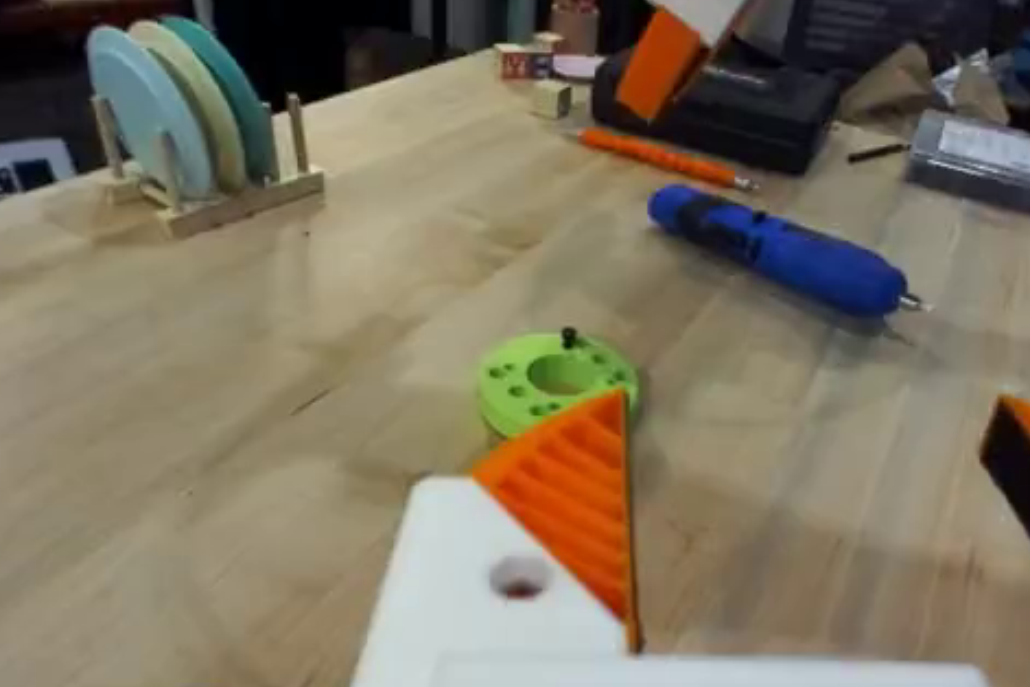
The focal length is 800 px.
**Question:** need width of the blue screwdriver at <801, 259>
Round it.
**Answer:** 4 centimeters

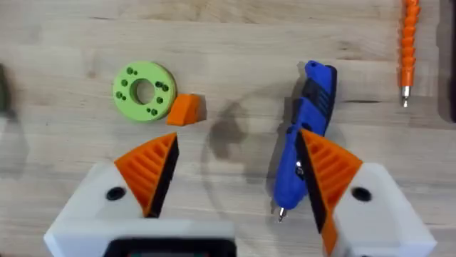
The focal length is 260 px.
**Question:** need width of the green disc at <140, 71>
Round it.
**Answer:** 9 centimeters

